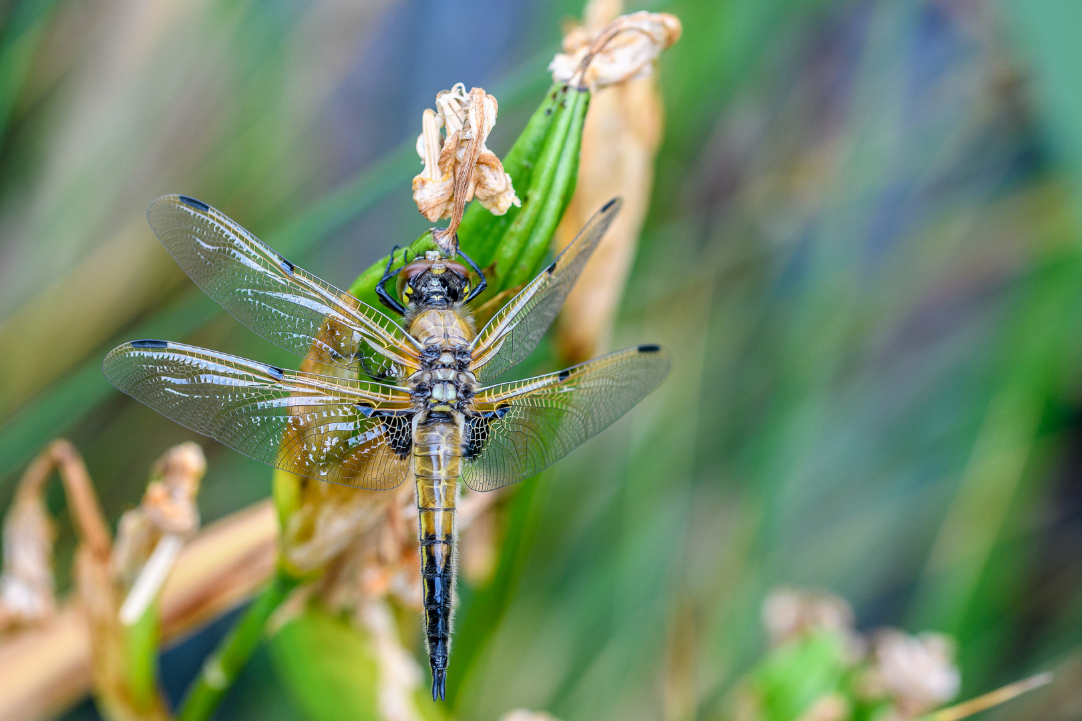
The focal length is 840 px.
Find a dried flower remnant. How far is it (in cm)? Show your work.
Position in the image: (461, 157)
Edge pixels: (457, 226), (459, 83)
Span in the image = √((459 - 457)² + (226 - 83)²) = 143 px
Real span ≈ 1.3 cm
Distance = focal length × real span / span in the image = 840 × 1.3 / 143 = 7.6 cm
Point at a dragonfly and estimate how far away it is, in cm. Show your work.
Position in the image: (384, 385)
Edge pixels: (111, 350), (609, 424)
Span in the image = √((609 - 111)² + (424 - 350)²) = 503 px
Real span ≈ 5.6 cm
Distance = focal length × real span / span in the image = 840 × 5.6 / 503 = 9.4 cm
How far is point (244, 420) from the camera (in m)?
0.089
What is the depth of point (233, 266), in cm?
8.8
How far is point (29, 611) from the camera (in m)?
0.097
